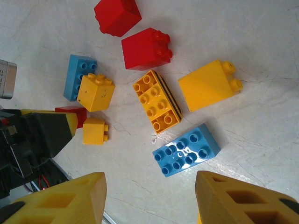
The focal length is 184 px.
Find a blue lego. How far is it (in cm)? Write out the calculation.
Pixel: (187, 149)
Edge pixels: (160, 168), (212, 137)
Size in the image = sqrt((212 - 160)**2 + (168 - 137)**2) = 61 px
True size ~ 6.6 cm
Depth = focal length * true size / size in the image = 184 * 6.6 / 61 = 19.9 cm
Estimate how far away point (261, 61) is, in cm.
15.2
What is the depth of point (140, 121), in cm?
23.5
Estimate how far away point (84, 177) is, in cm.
8.4
